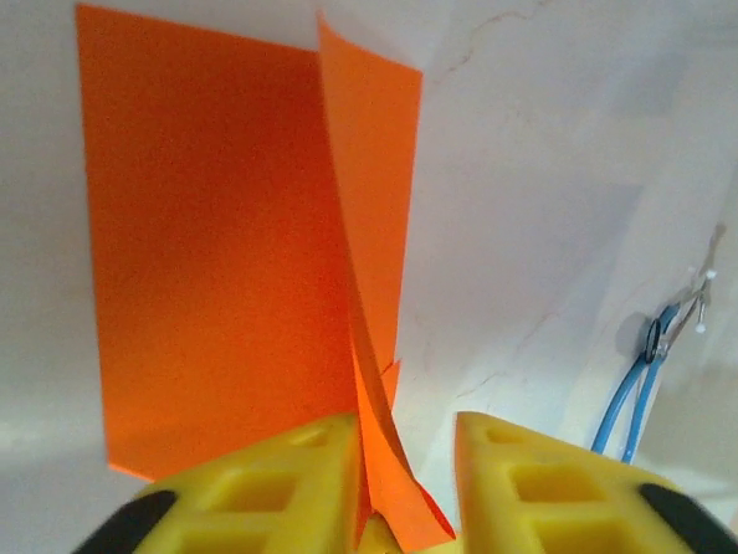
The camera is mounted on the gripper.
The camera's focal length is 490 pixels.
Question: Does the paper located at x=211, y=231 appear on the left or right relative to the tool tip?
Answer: Confirmed: left.

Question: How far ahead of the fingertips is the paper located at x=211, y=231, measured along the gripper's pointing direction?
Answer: 3.9 cm in the pointing direction.

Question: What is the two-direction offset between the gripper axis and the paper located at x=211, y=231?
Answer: Shift 4.7 cm to the left and 2.6 cm up.

